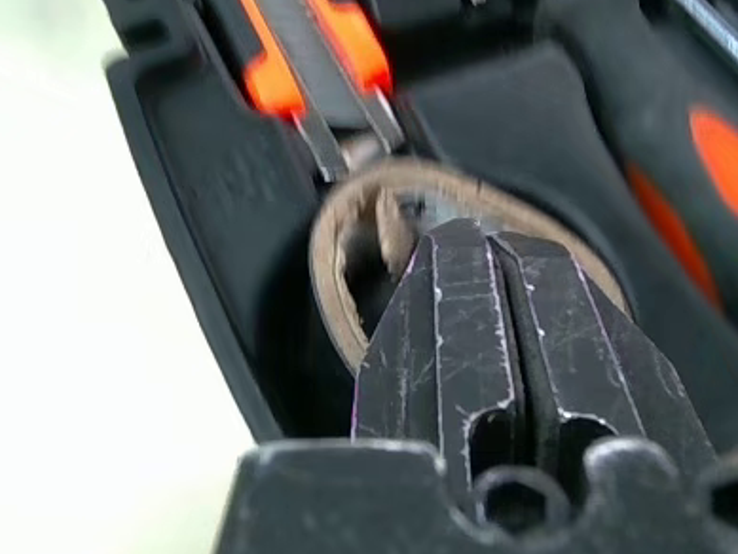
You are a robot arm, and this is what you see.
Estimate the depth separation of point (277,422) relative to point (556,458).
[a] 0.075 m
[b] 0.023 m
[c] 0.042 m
[c]
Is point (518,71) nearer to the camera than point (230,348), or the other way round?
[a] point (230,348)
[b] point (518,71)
[a]
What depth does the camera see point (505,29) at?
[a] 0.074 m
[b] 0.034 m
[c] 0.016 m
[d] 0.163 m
[d]
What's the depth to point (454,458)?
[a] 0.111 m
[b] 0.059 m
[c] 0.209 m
[b]
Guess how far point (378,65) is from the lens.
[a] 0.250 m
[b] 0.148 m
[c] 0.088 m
[b]
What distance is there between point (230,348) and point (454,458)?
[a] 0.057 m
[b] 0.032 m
[a]
